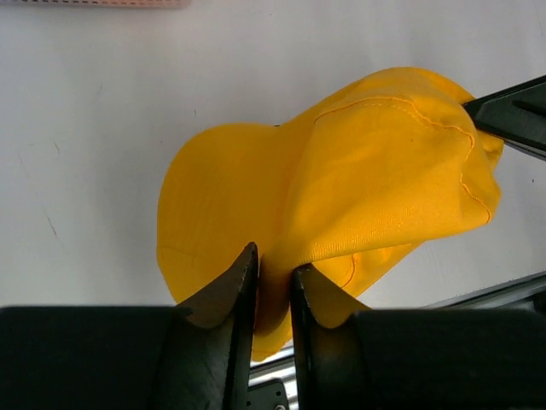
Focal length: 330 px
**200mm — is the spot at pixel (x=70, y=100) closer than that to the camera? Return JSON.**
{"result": false}

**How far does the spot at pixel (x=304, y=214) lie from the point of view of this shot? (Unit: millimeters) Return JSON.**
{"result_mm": 126}

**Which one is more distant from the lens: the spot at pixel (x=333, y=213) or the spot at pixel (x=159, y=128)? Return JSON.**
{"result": "spot at pixel (x=159, y=128)"}

